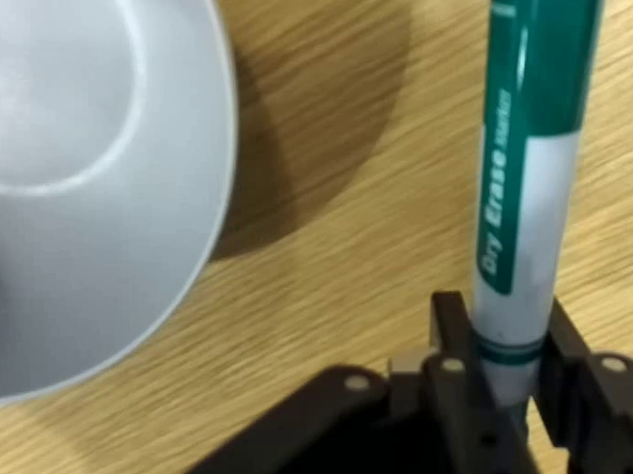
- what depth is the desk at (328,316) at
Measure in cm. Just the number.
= 25.6
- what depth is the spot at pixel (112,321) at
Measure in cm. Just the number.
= 19.5
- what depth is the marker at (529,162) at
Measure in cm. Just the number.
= 11.2
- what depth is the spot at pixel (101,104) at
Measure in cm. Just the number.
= 22.3
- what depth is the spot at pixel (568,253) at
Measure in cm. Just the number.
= 24.0
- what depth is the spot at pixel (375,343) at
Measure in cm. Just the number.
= 26.0
